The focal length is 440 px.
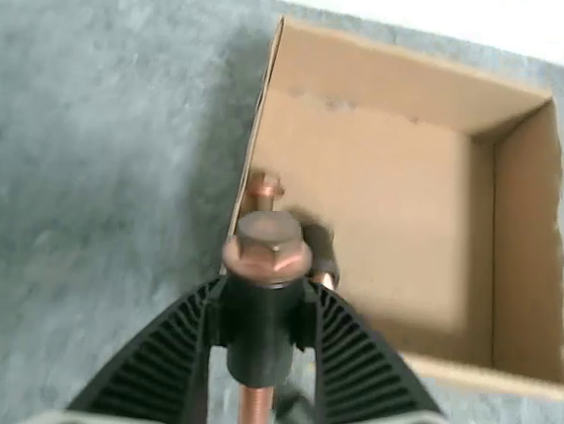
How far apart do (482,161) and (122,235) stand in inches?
9.02

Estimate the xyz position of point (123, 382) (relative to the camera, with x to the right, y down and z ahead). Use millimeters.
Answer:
(-30, 32, 86)

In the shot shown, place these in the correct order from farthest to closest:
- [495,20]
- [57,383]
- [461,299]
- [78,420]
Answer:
[495,20] → [461,299] → [57,383] → [78,420]

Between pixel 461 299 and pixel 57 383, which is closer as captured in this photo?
pixel 57 383

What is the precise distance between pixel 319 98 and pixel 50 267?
0.184 m

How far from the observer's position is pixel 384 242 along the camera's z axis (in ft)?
0.864

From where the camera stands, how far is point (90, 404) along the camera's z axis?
79mm

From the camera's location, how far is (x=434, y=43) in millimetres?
324

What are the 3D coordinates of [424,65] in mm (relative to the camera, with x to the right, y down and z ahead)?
(80, -82, 248)

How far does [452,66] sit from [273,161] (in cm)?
11.5

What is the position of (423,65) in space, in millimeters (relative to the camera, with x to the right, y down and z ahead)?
(80, -82, 248)

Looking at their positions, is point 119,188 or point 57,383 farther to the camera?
point 119,188

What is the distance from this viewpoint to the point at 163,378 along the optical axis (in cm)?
8.8

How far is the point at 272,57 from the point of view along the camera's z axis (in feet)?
0.787

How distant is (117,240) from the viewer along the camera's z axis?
0.236 m

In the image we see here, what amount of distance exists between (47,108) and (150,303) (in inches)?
4.96

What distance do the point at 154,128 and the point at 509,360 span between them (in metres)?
0.235

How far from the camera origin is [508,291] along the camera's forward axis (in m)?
0.250

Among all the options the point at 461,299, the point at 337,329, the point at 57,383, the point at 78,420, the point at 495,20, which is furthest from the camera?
the point at 495,20

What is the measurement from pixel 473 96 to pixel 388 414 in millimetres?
233

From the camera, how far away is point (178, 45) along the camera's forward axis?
0.931 feet

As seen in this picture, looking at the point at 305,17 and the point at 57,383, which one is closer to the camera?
the point at 57,383

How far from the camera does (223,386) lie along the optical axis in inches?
8.68
